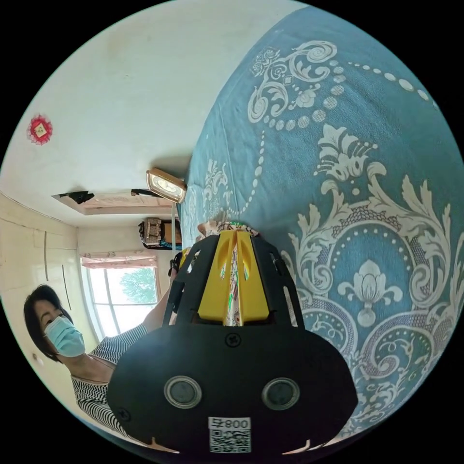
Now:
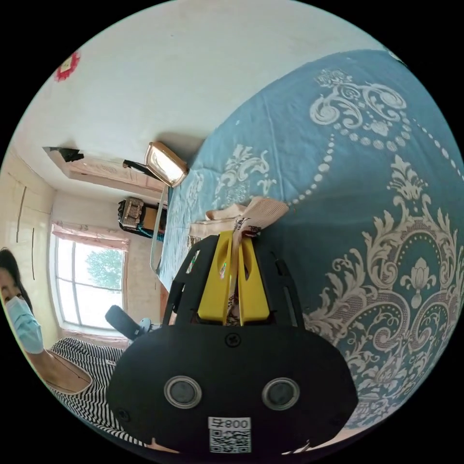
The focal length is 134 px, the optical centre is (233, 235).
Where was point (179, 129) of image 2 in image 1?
[166, 153]
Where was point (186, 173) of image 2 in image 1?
[186, 189]
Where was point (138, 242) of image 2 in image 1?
[165, 256]
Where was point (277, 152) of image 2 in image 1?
[230, 163]
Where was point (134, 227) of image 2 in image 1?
[157, 244]
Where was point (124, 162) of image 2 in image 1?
[132, 191]
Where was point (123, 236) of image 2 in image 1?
[150, 253]
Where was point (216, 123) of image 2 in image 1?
[194, 139]
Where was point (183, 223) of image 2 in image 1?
[191, 235]
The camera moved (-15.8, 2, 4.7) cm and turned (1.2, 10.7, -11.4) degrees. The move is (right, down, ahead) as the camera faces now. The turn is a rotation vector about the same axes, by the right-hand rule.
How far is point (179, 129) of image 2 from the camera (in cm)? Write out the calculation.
In image 1: (166, 153)
Lens distortion: too large to triangulate
Estimated depth ≈ 72.4 cm
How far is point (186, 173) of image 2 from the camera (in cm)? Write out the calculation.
In image 1: (186, 189)
Lens distortion: too large to triangulate
Estimated depth ≈ 102.1 cm
